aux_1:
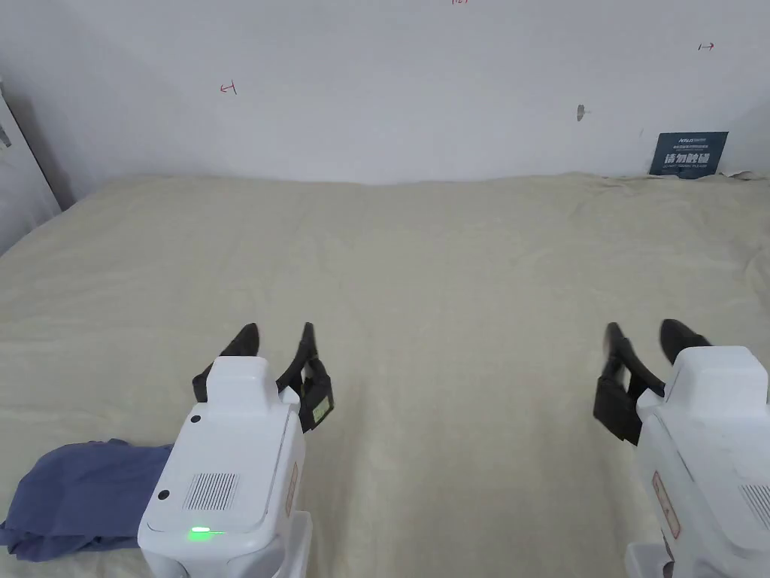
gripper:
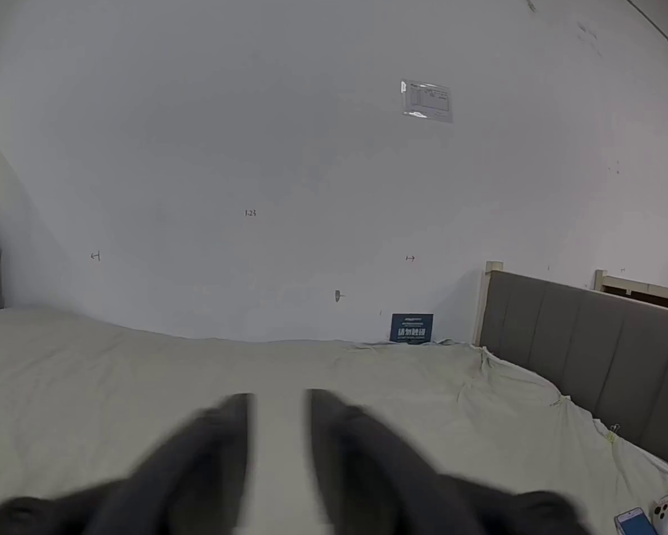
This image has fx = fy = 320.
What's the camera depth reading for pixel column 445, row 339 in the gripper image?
125.5 centimetres
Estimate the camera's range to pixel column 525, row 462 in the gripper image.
46.8 centimetres
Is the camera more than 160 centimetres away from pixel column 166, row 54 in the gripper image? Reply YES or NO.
NO
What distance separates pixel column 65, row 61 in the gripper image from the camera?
88.2 centimetres
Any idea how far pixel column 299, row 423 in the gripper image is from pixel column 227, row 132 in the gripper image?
98.0 centimetres
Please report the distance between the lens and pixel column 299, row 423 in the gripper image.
60.9 centimetres
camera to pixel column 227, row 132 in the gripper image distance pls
105.0 centimetres
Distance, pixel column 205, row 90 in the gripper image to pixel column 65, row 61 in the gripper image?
77.4 centimetres
